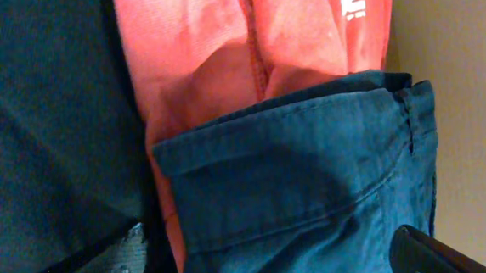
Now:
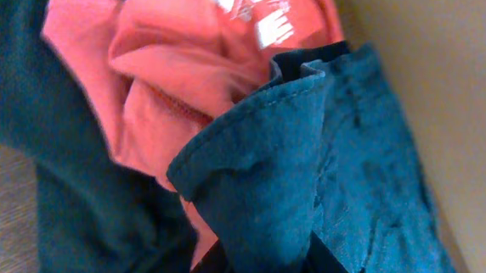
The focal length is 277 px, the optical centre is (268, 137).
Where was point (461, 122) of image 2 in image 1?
[465, 153]
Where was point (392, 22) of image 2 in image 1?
[425, 34]
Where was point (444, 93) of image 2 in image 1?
[456, 121]
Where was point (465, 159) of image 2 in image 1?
[456, 190]
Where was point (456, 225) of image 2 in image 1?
hidden
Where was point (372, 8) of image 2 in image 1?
[407, 13]
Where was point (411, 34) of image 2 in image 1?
[441, 52]
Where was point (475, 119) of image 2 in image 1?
[479, 154]
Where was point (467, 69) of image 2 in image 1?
out of view
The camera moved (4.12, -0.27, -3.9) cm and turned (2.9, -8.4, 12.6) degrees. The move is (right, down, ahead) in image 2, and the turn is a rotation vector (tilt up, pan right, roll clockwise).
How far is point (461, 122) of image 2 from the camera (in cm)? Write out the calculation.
Match in image 1: (465, 153)
Lens distortion: small
Corrected for the turn = (465, 153) rotated by (-2.9, 8.4, -12.6) degrees = (534, 116)
Parallax in x = 534 - 461 = 73 px
Pixels from centre = 534 - 268 = 266 px
Depth = (focal length * move right - pixels from centre * move ahead) / parallax = (277 * 4.12 - 266 * (-3.9)) / 73 = (1141.24 - (-1037.4)) / 73 = 2178.64 / 73 = 29.8 cm
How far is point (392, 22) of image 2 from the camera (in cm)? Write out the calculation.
Match in image 1: (425, 34)
Lens distortion: small
Corrected for the turn = (425, 34) rotated by (-2.9, 8.4, -12.6) degrees = (451, 2)
Parallax in x = 451 - 392 = 59 px
Pixels from centre = 451 - 268 = 183 px
Depth = (focal length * move right - pixels from centre * move ahead) / parallax = (277 * 4.12 - 183 * (-3.9)) / 59 = (1141.24 - (-713.7)) / 59 = 1854.94 / 59 = 31.4 cm
